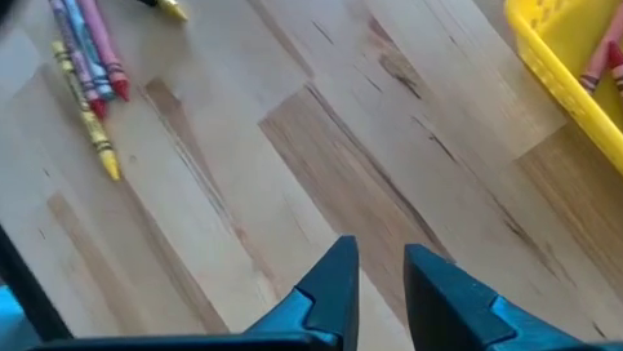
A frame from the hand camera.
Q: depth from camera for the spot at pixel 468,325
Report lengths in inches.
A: 2.5 inches
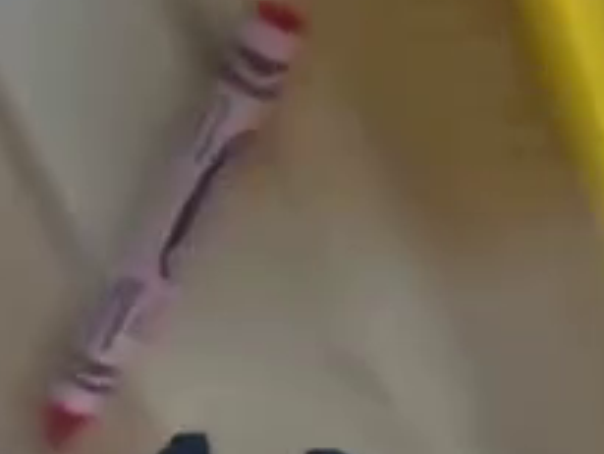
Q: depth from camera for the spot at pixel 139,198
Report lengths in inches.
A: 6.6 inches
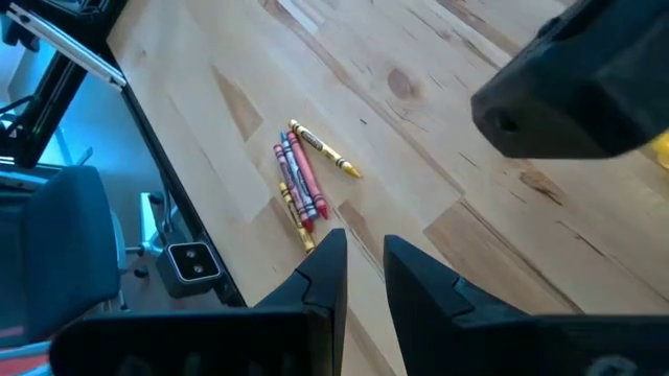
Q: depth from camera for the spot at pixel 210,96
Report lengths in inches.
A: 15.4 inches
